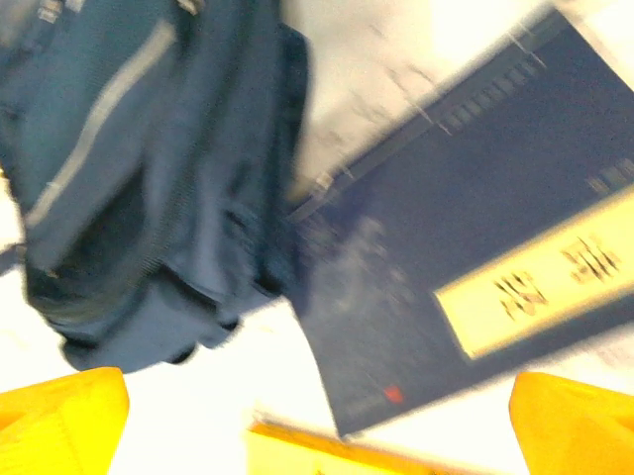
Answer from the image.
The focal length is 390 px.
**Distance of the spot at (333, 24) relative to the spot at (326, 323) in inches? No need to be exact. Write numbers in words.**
Seven inches

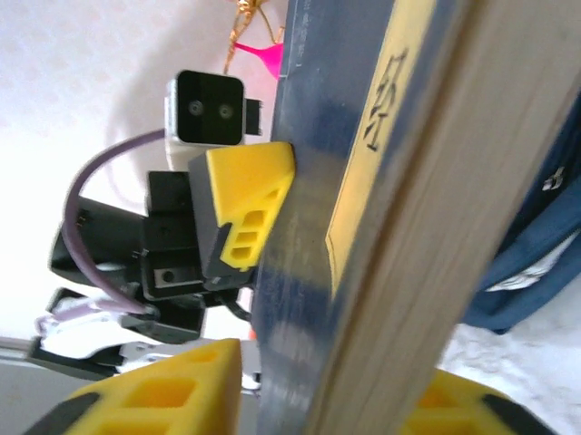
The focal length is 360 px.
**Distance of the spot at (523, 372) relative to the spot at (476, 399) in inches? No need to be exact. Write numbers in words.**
Twelve inches

